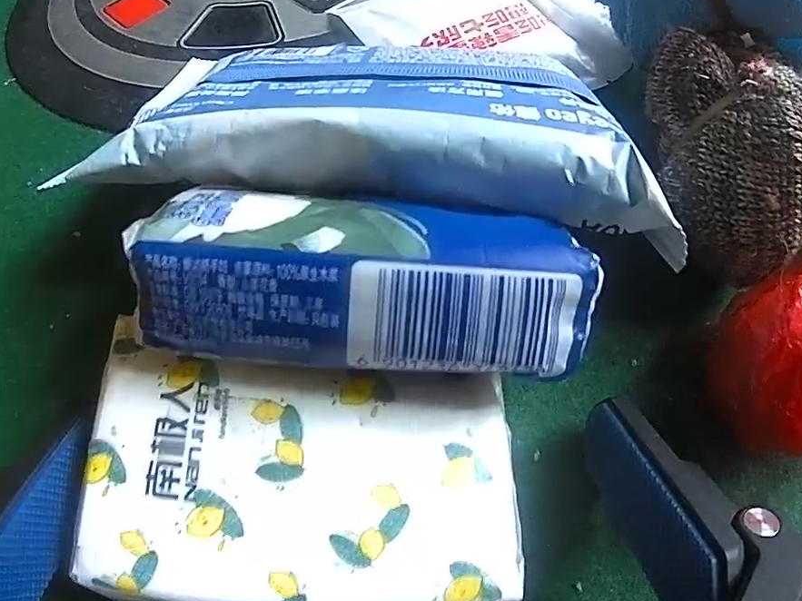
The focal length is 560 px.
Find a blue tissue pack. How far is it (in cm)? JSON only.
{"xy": [369, 285], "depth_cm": 8.3}
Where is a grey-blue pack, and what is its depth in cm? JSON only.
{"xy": [378, 131], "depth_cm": 9.6}
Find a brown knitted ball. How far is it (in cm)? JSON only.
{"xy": [746, 149], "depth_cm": 10.2}
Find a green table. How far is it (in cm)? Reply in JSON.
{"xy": [14, 280], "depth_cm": 13.2}
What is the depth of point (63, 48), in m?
0.187
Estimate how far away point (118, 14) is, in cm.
19.7
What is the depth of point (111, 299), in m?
0.130
